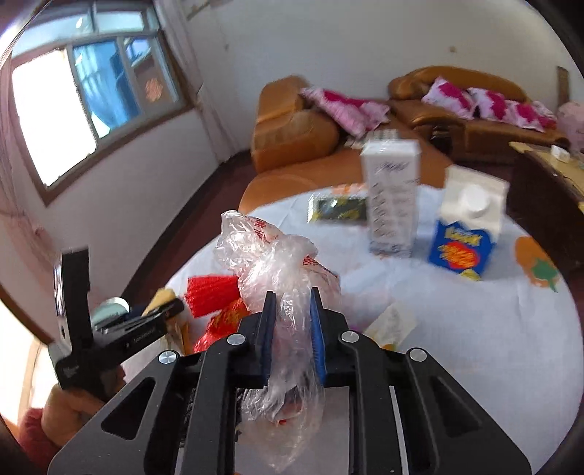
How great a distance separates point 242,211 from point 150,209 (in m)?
1.013

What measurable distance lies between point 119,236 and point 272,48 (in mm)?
2296

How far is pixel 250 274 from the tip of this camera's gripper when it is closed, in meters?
0.034

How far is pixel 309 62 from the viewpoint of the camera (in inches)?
72.30

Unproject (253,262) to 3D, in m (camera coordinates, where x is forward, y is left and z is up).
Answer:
(0.154, 0.024, -0.016)

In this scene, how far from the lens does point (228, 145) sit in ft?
7.859

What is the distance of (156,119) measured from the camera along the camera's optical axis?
1469 millimetres

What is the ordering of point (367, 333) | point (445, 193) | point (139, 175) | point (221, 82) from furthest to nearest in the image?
point (221, 82) → point (139, 175) → point (445, 193) → point (367, 333)

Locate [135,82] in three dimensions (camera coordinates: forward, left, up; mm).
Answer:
(1210, 1299, 1329)

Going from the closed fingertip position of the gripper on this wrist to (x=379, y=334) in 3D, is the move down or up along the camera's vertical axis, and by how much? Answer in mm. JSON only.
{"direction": "down", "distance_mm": 40}

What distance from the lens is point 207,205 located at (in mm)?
2023

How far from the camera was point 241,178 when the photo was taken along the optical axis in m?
2.289

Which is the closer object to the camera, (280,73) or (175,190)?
(175,190)

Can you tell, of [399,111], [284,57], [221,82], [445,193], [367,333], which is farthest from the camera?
[221,82]

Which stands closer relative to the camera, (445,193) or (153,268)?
(445,193)

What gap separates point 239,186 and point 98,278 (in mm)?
1539

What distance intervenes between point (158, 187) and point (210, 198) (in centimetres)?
64.4

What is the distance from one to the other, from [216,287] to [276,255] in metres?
0.087

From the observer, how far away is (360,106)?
1.322 m

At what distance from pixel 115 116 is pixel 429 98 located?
2.609 m

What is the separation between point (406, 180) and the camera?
0.628 ft

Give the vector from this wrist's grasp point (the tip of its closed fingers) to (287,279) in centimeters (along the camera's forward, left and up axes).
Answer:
(0.0, 0.2, 1.3)

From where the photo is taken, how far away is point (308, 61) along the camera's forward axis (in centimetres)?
183.0

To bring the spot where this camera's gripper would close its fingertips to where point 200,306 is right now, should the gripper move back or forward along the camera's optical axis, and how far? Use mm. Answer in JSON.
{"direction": "forward", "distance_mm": 59}

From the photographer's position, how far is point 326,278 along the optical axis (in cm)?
13.5

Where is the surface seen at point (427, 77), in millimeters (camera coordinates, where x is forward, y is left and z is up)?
(1477, -1370, 1605)

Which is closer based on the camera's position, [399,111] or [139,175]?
[139,175]
